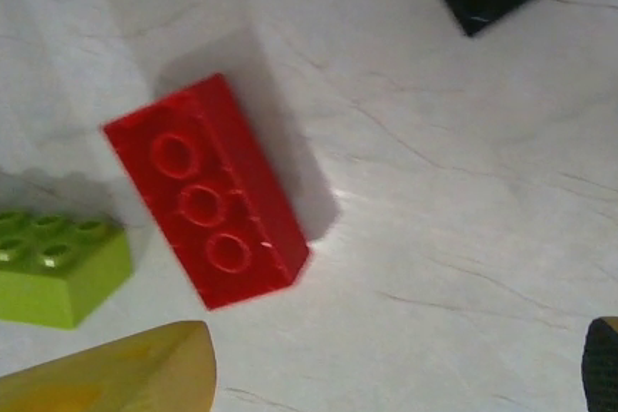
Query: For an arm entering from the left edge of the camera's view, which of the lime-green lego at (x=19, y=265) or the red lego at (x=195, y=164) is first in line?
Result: The lime-green lego
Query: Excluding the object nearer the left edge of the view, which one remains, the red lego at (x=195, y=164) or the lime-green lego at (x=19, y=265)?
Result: The red lego
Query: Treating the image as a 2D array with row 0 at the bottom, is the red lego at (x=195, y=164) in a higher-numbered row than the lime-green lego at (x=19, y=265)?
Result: Yes
